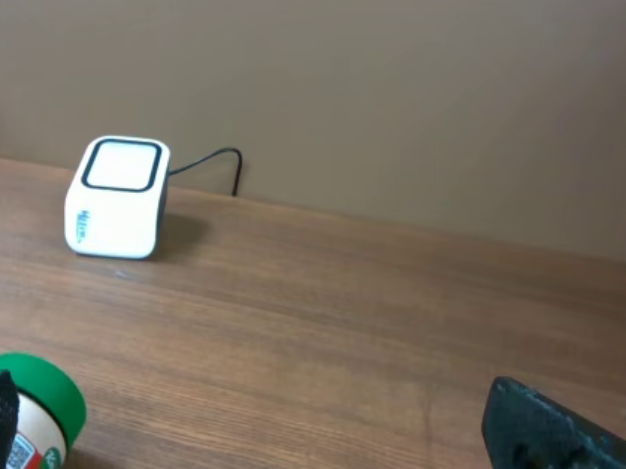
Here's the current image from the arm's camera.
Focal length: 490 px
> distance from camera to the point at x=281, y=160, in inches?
24.0 inches
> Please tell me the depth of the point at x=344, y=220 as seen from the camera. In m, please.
0.621 metres
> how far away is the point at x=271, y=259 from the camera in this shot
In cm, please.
50.9 centimetres
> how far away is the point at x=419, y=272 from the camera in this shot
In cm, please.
53.4 centimetres
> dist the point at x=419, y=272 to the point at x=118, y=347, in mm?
318 millimetres
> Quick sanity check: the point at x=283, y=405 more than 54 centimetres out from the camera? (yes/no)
no
